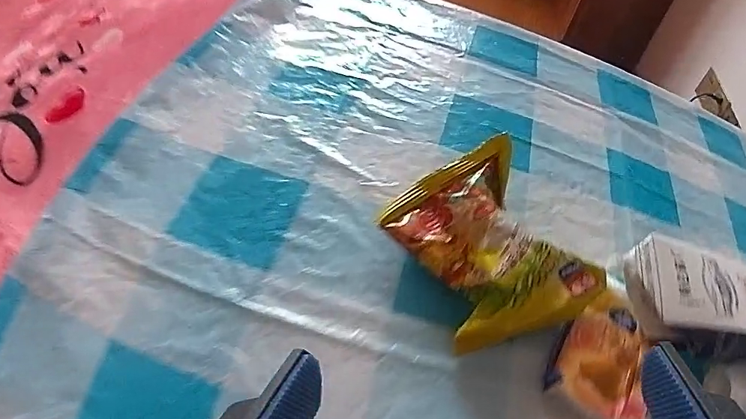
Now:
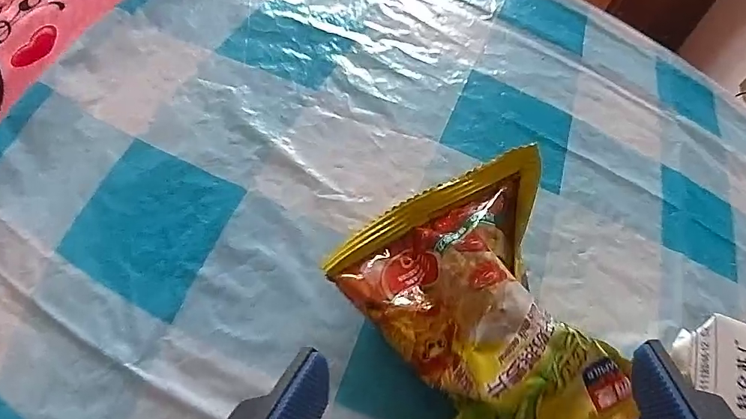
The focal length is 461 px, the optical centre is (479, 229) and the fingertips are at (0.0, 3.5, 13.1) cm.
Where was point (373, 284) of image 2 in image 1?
[411, 228]
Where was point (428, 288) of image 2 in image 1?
[447, 227]
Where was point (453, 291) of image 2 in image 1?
[464, 224]
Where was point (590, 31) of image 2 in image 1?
[541, 56]
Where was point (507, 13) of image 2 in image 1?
[475, 50]
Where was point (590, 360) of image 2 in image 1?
[561, 263]
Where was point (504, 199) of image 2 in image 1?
[489, 169]
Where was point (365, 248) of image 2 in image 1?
[402, 207]
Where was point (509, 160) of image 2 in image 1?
[489, 146]
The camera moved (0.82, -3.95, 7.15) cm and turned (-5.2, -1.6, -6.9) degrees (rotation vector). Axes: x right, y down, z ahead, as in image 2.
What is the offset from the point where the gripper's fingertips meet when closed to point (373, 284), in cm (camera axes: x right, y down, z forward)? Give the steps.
Match in image 1: (411, 228)
Lens distortion: small
With the camera's turn undone = (411, 228) rotated by (5.2, 1.6, 6.9) degrees = (427, 179)
Shift in y = 179 − 284 = -105 px
Pixels from centre = 179 − 229 = -50 px
Depth = (focal length × move down − pixels from centre × move ahead) ÷ shift = (461 × (-3.95) − (-50) × 7.15) ÷ (-105) = (-1820.95 − (-357.5)) ÷ (-105) = -1463.45 ÷ (-105) = 13.9 cm
Right of the camera = (x − centre x) × depth ÷ focal length = (373 − 479) × 13.9 ÷ 461 = -3.2 cm
Down from the camera = (y − centre y) × depth ÷ focal length = (284 − 229) × 13.9 ÷ 461 = 1.7 cm
From the fingertips = (right, down, depth) − fingertips = (-3.2, 1.7, 13.9) − (0.0, 3.5, 13.1) = (-3.2, -1.8, 0.8) cm
Between the fingers? maybe
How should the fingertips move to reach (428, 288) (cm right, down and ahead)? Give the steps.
Match in image 1: (447, 227)
Lens distortion: small
With the camera's turn undone = (447, 227) rotated by (5.2, 1.6, 6.9) degrees = (463, 182)
Shift in y = 182 − 288 = -106 px
Pixels from centre = 182 − 229 = -47 px
Depth = (focal length × move down − pixels from centre × move ahead) ÷ shift = (461 × (-3.95) − (-47) × 7.15) ÷ (-106) = (-1820.95 − (-336.05)) ÷ (-106) = -1484.9 ÷ (-106) = 14.0 cm
Right of the camera = (x − centre x) × depth ÷ focal length = (428 − 479) × 14.0 ÷ 461 = -1.5 cm
Down from the camera = (y − centre y) × depth ÷ focal length = (288 − 229) × 14.0 ÷ 461 = 1.8 cm
From the fingertips = (right, down, depth) − fingertips = (-1.5, 1.8, 14.0) − (0.0, 3.5, 13.1) = (-1.5, -1.7, 0.9) cm
Between the fingers? maybe
